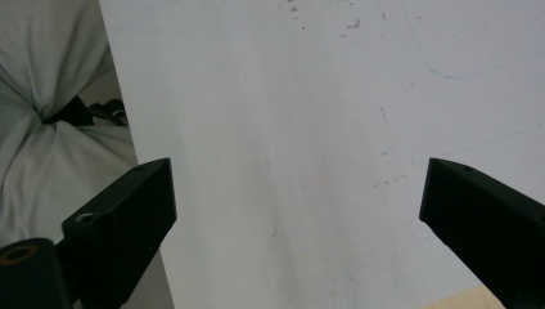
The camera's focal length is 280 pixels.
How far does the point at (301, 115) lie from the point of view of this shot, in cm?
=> 27.0 cm.
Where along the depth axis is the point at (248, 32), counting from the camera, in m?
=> 0.277 m.
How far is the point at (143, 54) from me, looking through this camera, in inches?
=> 10.5 in.
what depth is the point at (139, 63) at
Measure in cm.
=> 26.5 cm.
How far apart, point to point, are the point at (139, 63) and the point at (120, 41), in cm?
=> 2.9 cm.
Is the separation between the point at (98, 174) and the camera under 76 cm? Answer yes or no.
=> Yes.
